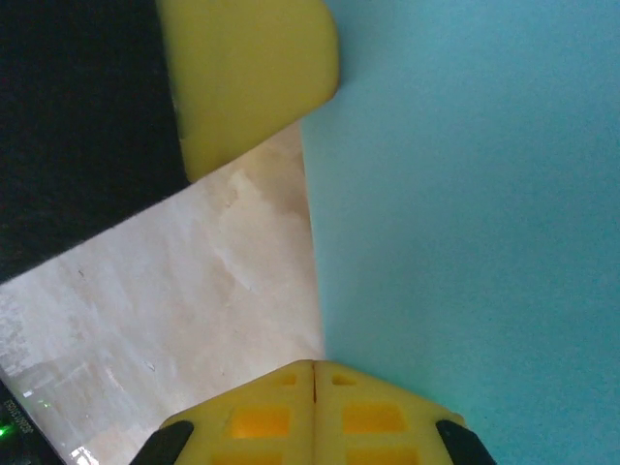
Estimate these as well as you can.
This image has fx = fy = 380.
| camera depth of point <271, 146> | 9.1 centimetres |
| viewer distance to point <233, 87> | 5.1 centimetres |
| larger camera distance point <276, 165> or point <93, 437> | point <93, 437> |
| point <321, 189> depth estimate | 8.6 centimetres |
